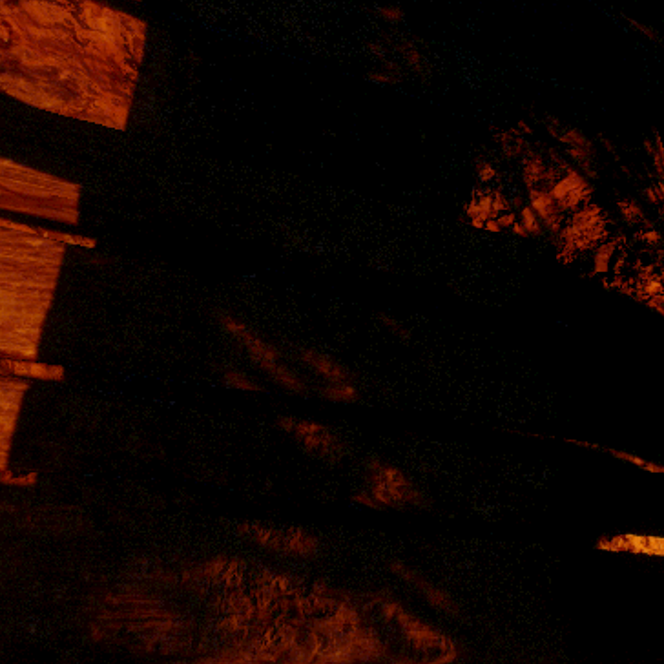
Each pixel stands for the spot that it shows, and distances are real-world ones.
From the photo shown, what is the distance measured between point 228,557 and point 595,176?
188cm

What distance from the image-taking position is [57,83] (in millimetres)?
1457

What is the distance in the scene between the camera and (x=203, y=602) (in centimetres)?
100

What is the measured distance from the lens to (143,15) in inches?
63.4

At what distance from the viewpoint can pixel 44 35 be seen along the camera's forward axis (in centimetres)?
146

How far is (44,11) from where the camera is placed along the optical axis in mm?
1468

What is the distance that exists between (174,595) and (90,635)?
0.14 meters

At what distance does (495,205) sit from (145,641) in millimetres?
1756

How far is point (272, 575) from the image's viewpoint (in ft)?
3.49

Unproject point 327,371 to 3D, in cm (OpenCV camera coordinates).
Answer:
(-2, 8, 126)

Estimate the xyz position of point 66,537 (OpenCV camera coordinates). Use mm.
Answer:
(-440, 333, 945)

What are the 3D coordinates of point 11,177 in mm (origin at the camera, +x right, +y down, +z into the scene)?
(-652, -314, 1105)

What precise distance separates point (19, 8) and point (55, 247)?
2.72 ft

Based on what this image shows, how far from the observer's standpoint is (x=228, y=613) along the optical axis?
1011mm

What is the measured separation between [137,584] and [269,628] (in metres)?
0.24

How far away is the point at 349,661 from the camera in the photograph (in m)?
1.07

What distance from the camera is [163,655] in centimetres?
95
